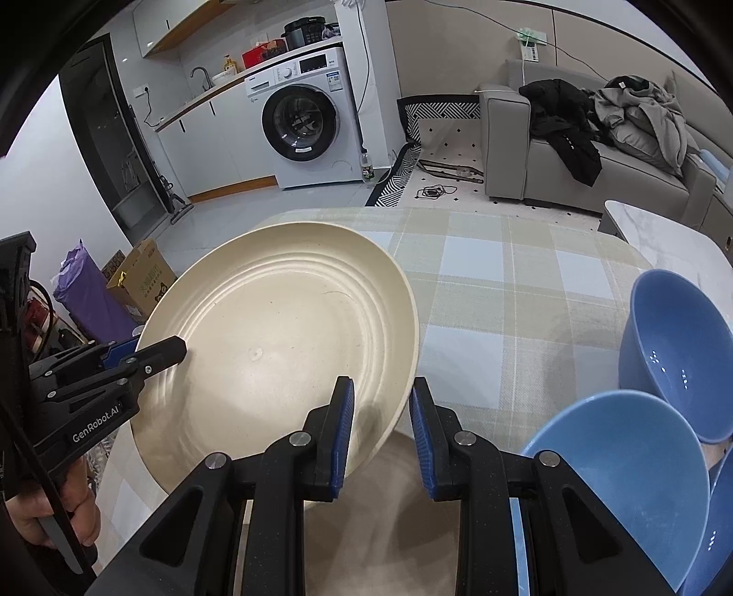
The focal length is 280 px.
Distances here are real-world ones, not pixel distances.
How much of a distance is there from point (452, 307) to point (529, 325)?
87 mm

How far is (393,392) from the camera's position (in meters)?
0.13

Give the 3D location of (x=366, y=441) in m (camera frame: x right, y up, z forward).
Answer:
(-0.006, -0.059, 0.124)

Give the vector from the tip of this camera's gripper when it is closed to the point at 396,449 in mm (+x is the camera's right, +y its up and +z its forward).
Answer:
(13, -70, 81)

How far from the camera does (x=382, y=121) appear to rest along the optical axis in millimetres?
1306

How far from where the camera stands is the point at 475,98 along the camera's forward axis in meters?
1.38

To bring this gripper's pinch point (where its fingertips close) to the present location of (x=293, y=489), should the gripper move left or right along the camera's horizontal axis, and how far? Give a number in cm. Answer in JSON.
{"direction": "left", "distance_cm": 2.2}

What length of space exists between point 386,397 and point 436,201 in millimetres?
1455

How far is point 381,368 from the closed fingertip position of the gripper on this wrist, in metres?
0.02

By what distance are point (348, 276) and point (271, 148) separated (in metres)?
1.94

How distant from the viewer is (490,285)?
0.31m

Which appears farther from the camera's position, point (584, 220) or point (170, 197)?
point (170, 197)

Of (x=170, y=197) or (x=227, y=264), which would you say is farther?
(x=170, y=197)

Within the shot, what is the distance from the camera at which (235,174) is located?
74.32 inches

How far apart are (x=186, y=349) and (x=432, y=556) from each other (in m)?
0.24

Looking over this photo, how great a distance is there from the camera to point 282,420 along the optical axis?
6.13 inches

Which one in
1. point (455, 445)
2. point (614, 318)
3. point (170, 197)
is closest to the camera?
point (455, 445)

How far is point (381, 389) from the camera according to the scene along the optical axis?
0.14m

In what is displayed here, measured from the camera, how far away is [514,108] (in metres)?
0.85

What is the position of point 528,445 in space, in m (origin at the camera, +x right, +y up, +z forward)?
(0.079, -0.068, 0.122)

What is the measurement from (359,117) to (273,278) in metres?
1.56

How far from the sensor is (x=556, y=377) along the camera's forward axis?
0.23 metres

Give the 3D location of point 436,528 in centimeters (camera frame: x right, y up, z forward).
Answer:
(4.4, -16.1, 16.6)

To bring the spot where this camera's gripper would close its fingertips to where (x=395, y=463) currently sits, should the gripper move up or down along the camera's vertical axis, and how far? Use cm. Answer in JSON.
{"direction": "down", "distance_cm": 8.1}

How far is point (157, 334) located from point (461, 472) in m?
0.22

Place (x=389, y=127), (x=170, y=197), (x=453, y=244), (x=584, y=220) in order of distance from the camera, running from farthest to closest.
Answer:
(x=170, y=197), (x=389, y=127), (x=584, y=220), (x=453, y=244)

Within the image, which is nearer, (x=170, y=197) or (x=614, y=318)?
(x=614, y=318)
